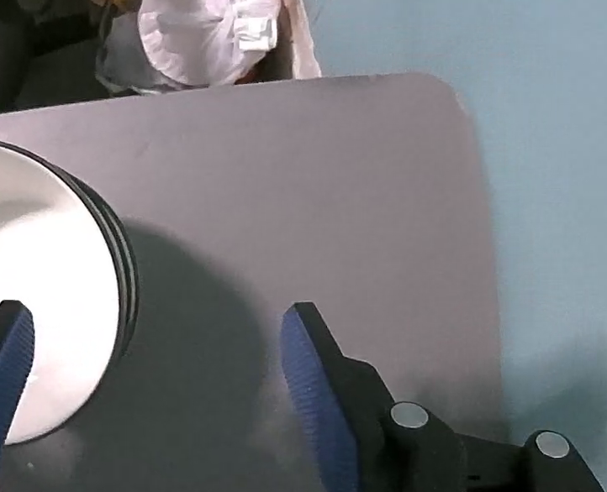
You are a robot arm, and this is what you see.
What's the range from the camera to the point at (233, 44)? In cm, please. Roughly is fine.
Answer:
Estimated at 61 centimetres.
How much distance separates the camera from the point at (336, 468)? In cm, please. Roughly is fine.
Answer:
Around 9 centimetres.
What distance is the point at (146, 329) from the camera at? In cm, please. Roughly is fine.
Answer:
I'd estimate 25 centimetres.
Roughly how much farther back than the point at (177, 146) is the point at (2, 88)? In cm, please. Roughly is fine.
Answer:
Looks like 20 centimetres.
Distance, the point at (336, 468) to the point at (114, 375)? In cm, please. Roughly is fine.
Answer:
About 19 centimetres apart.
What distance is the point at (383, 311) from the camera at? In cm, please. Roughly is fine.
Answer:
That's 28 centimetres.
